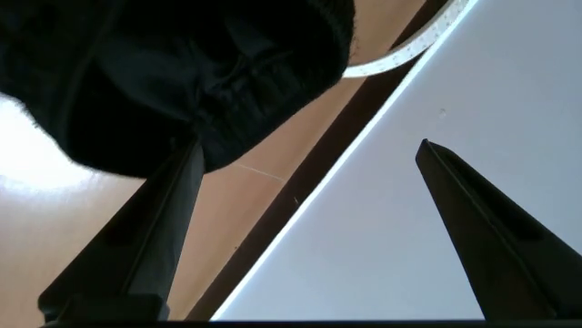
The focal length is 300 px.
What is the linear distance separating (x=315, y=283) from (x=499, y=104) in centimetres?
52.6

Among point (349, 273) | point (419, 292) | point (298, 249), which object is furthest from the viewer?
point (298, 249)

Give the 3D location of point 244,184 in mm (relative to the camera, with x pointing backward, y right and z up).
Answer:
(-768, -118, -54)

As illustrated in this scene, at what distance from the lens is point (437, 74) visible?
0.608 metres

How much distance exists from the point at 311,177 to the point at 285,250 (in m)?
0.206

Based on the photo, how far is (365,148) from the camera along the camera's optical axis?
2.301 feet

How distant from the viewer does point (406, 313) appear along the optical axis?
1.676 feet

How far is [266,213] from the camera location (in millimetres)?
846

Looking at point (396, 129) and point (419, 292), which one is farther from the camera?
point (396, 129)

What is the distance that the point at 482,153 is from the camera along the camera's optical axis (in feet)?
1.632

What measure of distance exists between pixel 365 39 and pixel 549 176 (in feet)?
1.165

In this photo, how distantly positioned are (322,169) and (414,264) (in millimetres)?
332

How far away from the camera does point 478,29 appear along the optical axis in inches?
22.36

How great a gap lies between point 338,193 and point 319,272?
0.193 metres

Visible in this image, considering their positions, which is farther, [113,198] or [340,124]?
[340,124]

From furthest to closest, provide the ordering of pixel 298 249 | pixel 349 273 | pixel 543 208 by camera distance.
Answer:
pixel 298 249, pixel 349 273, pixel 543 208

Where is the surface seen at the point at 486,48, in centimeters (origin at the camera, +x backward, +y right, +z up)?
(-54.6, 36.8, 21.4)

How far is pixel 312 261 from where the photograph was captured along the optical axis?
2.382ft

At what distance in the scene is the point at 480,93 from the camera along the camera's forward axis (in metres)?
0.531

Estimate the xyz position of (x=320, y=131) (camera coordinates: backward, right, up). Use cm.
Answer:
(-77.4, 8.2, 8.3)

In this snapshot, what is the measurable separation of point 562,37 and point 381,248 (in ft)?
1.509

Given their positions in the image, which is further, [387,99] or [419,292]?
[387,99]

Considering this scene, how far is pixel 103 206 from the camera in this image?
25.59 inches
